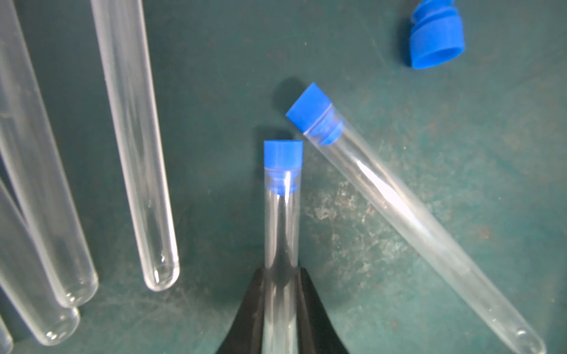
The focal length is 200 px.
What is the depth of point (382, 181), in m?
0.086
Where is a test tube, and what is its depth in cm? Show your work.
Position in the image: (314, 113)
Opposite edges: (405, 239), (431, 215)
Apparent size = √((431 - 405)² + (239 - 215)²) = 35 px
Real size ≈ 1.5 cm
Distance from the camera = focal length · real size / apparent size = 200 · 1.5 / 35 = 8.6 cm
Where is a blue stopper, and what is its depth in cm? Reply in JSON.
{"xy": [436, 37], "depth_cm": 6.9}
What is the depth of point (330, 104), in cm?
8.0
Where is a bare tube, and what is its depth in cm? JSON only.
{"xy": [52, 321], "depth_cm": 9.4}
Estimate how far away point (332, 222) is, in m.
0.089
